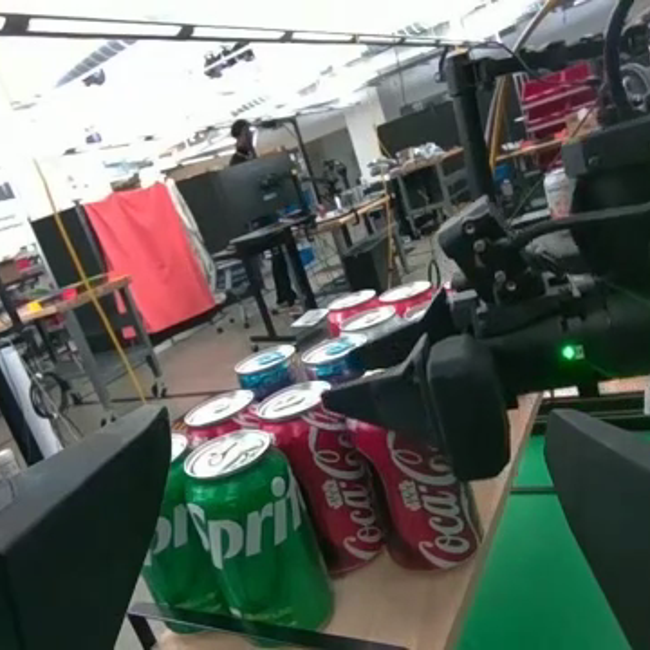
Q: If the gripper's shell got scuffed by the glossy metal can seen at <262, 371>, which side, right or left in the camera's view, would the scuff most likely be on?
[a] left
[b] right
A: a
Q: Shove the green Sprite can seen at <179, 575> toward the Coke can seen at <311, 436>: does it go left or right in this picture?
[a] right
[b] left
A: a
Q: Would shoving the green Sprite can seen at <179, 575> rightward bring it closer to the middle of the picture?
[a] no
[b] yes
A: b
Q: Suppose a haze effect is added that grows stronger toward the top of the picture; which of the green Sprite can seen at <179, 575> or the glossy metal can seen at <262, 371> looks hazier?
[a] the glossy metal can
[b] the green Sprite can
A: a
